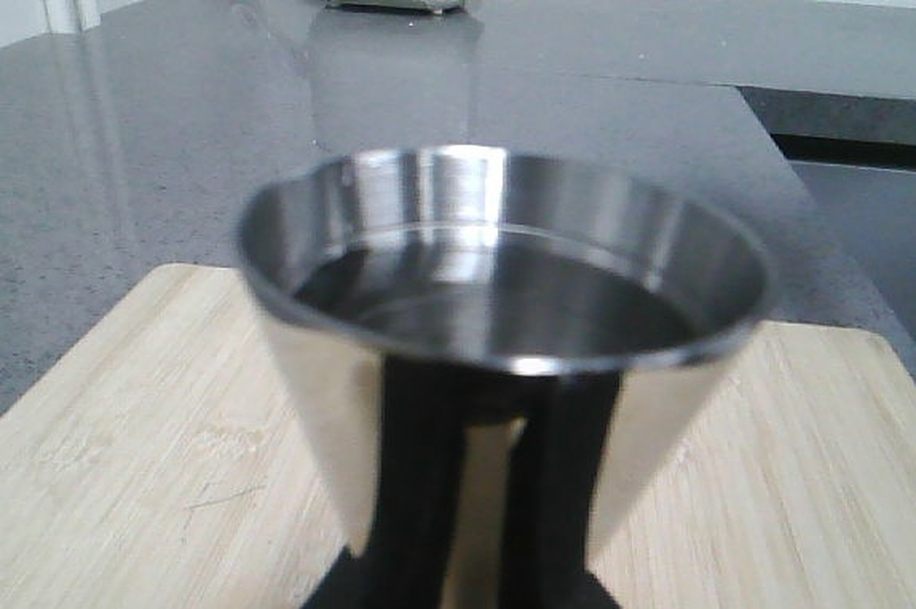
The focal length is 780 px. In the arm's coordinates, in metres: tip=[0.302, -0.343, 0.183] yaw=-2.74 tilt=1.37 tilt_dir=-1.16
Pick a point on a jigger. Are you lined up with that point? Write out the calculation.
Jigger: at (500, 319)
Going straight down, the gripper lands at: (457, 574)
Error right in the image ≈ 0.004 m
Error up in the image ≈ -0.003 m
Image right, in the arm's axes = (cos(yaw), sin(yaw)) = (cos(-2.74), sin(-2.74)) = (-0.920, -0.391)
Image up, in the arm's axes = (-sin(yaw), cos(yaw)) = (0.391, -0.920)
Move = error right × image right + error up × image up = 0.004 × (-0.920, -0.391) + (-0.003) × (0.391, -0.920) = (-0.005, 0.001) m
Target = tip + move = (0.302, -0.343) + (-0.005, 0.001) = (0.297, -0.342) m
Distance to move = √((-0.005)² + 0.001²) = 0.005 m
Lined up (within 0.02 m)? 0.005 < 0.02, so yes
